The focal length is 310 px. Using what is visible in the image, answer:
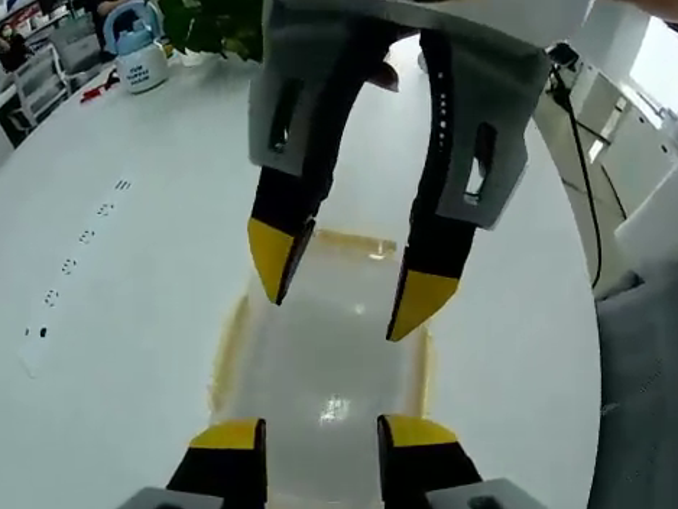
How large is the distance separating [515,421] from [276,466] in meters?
0.194

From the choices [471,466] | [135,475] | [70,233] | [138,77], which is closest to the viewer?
[471,466]

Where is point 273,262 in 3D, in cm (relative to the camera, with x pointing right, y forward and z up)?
(-2.8, 12.9, -0.3)

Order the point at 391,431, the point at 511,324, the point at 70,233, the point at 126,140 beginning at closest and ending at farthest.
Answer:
the point at 391,431, the point at 511,324, the point at 70,233, the point at 126,140

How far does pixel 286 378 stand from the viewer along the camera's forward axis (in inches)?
8.30

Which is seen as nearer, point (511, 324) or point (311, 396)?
point (311, 396)

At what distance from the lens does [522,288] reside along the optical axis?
0.887 feet

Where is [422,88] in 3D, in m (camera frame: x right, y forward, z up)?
(0.157, 0.495, 0.308)

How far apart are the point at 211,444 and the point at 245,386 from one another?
138 mm

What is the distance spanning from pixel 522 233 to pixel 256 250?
1.022ft

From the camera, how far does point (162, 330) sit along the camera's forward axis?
0.725ft

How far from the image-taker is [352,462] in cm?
17.9

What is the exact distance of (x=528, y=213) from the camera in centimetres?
33.2

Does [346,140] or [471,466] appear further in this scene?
[346,140]

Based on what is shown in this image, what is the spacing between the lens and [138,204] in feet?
0.976

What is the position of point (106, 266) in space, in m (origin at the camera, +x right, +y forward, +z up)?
(-0.239, 0.250, -0.008)

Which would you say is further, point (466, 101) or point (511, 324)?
point (511, 324)

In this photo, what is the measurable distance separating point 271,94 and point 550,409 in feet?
1.009

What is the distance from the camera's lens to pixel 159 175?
325mm

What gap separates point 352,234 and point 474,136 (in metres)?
0.207

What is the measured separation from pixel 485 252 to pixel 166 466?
346mm

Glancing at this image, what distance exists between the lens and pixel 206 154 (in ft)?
1.146

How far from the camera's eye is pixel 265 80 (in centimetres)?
8.9
